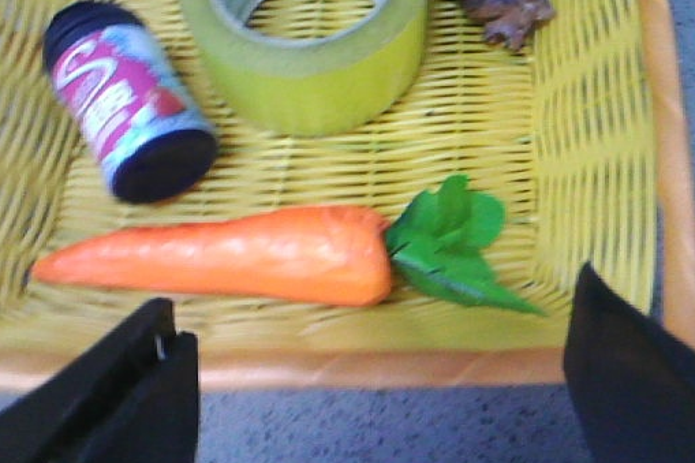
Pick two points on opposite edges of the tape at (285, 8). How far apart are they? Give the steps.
Actual span: about 10.5 cm
Endpoints: (182, 8), (426, 8)
Span in the image = 426 - 182 = 244 px
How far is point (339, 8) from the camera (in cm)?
35.5
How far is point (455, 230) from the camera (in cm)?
27.8
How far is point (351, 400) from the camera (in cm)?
26.9
